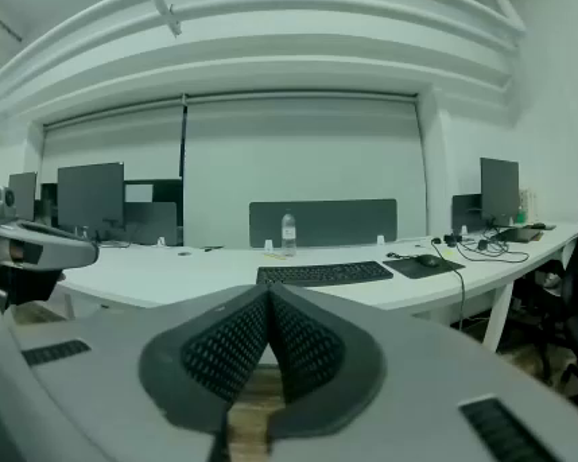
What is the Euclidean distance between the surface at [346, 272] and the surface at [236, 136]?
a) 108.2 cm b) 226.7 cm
a) 108.2 cm
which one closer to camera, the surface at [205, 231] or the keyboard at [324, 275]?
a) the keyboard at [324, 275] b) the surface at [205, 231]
a) the keyboard at [324, 275]
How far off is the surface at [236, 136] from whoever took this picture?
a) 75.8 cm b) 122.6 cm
b) 122.6 cm
